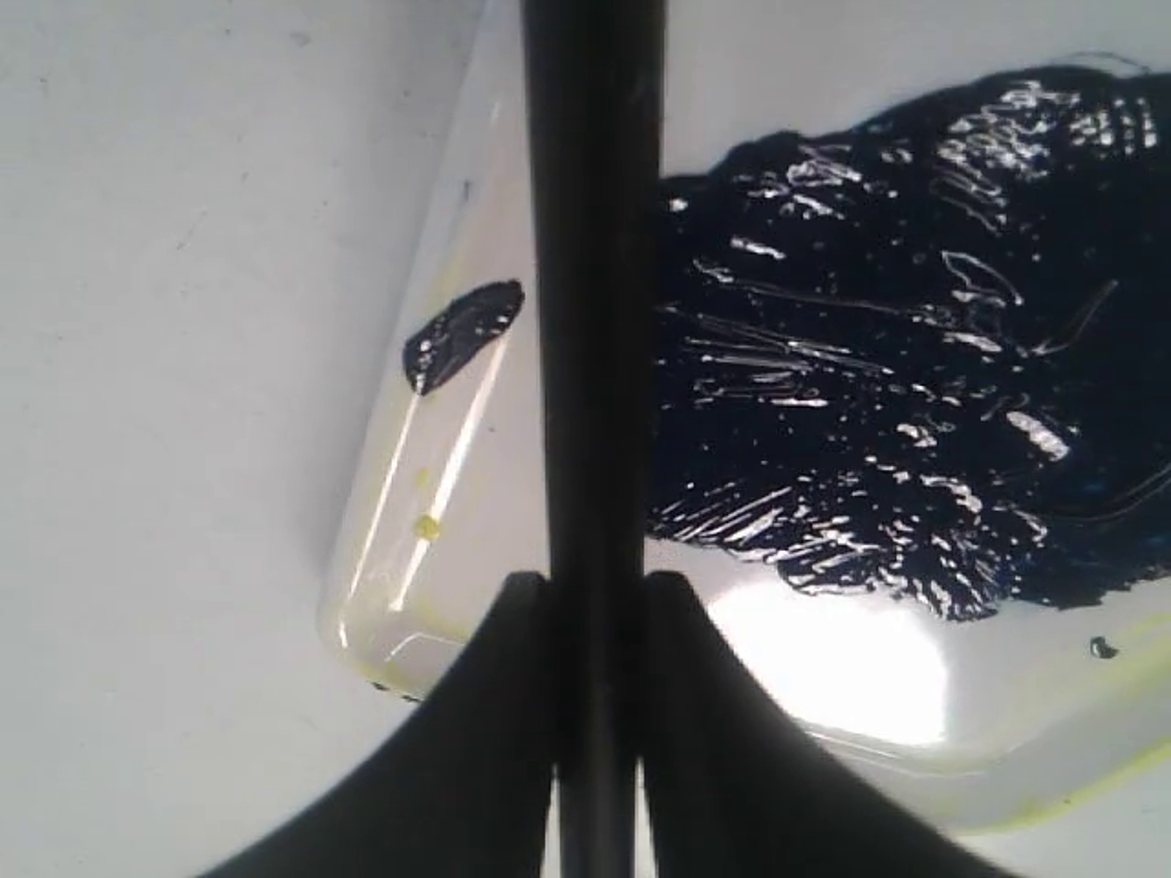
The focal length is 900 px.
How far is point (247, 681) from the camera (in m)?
0.251
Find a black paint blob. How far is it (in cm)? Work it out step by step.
Pixel: (482, 315)
Edge pixels: (406, 378), (518, 283)
Apparent span = √((518 − 406)² + (378 − 283)²) = 147 px
True span ≈ 2.5 cm
Depth = focal length × true span ÷ apparent span = 900 × 2.5 ÷ 147 = 15.3 cm
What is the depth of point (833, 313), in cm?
14.3
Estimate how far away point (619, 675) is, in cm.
10.7
